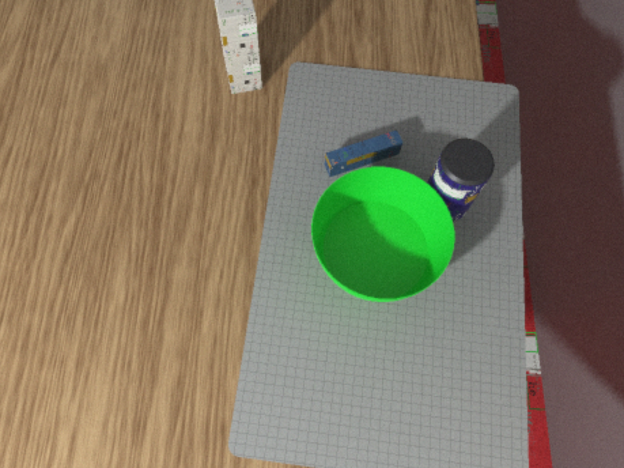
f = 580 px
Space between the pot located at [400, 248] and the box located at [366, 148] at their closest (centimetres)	4.4
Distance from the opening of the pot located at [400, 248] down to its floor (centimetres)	6.9
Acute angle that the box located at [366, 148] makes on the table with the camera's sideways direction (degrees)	21
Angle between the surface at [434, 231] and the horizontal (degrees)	74
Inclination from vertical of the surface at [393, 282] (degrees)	90
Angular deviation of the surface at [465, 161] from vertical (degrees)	90
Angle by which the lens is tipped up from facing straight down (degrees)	22
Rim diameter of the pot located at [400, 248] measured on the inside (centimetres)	17.5
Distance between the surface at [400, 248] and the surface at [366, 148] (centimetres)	14.7
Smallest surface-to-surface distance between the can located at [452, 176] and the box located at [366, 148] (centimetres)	6.3
